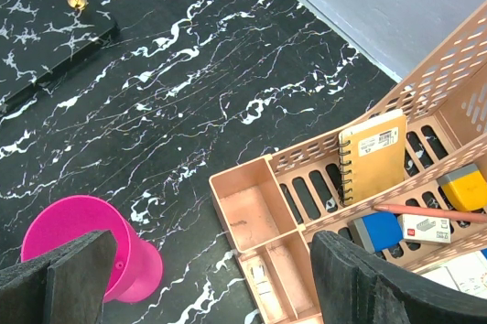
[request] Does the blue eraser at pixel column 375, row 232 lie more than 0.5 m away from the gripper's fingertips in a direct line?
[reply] No
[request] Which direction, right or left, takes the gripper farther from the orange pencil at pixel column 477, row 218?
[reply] Left
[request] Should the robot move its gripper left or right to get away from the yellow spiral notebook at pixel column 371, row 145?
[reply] Left
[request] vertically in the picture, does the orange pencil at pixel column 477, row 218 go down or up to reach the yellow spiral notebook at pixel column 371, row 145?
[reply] Up
